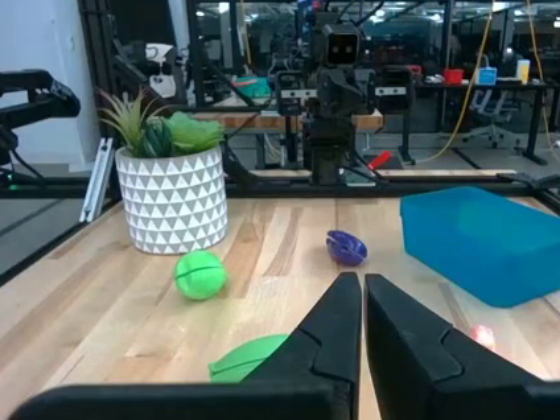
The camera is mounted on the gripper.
Q1. What's farther from the viewpoint: the surface at (499, 348) or the surface at (322, 204)? Return JSON.
A1. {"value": "surface at (322, 204)"}

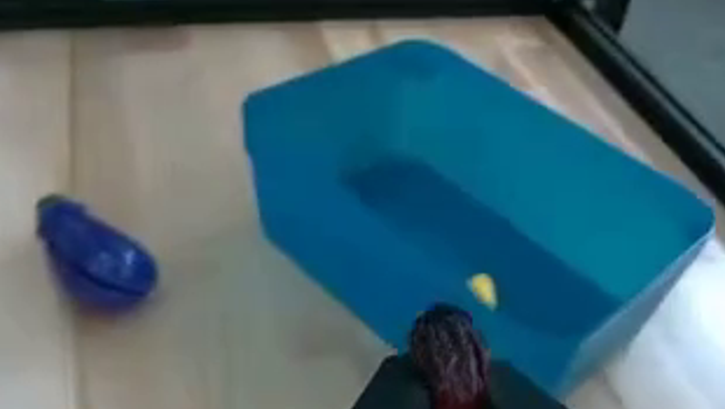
Q2. What's farther from the viewpoint: the surface at (560, 300) or the surface at (398, 33)? Return JSON.
A2. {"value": "surface at (398, 33)"}

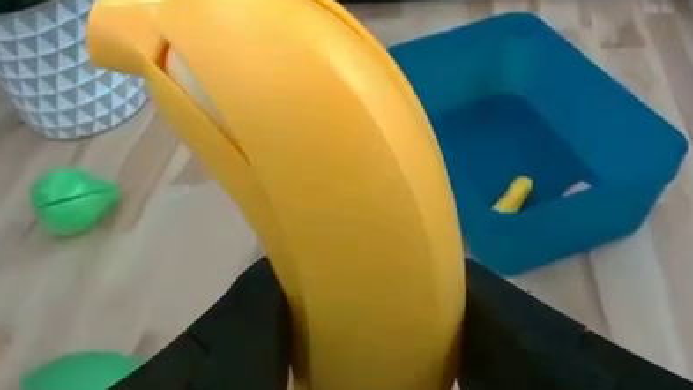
Q3. What's farther from the viewpoint: the surface at (401, 55) or the surface at (415, 202)? Return JSON.
A3. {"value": "surface at (401, 55)"}

